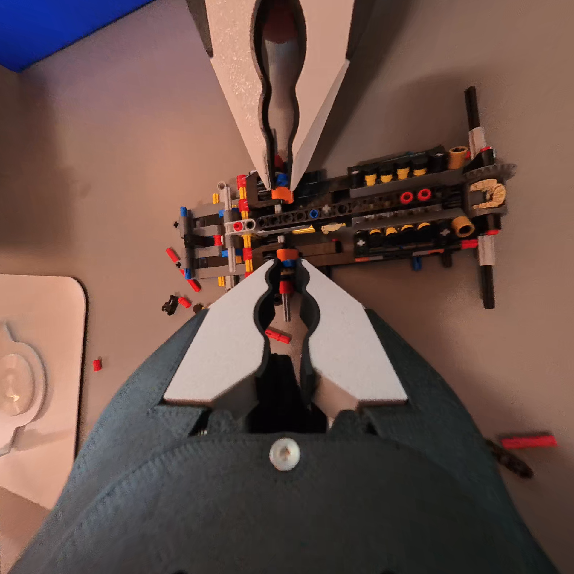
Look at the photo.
Depth reading at the long black Lego Technic chassis @ (341, 214) in centimeters? Answer in JSON. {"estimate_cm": 13.5}
The red beam @ (528, 441) — depth in centimeters? Answer in JSON. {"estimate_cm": 12.7}
I'd like the distance from the camera to the short side axle @ (286, 298). (in centimeters) Answer in JSON. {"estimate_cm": 15.7}
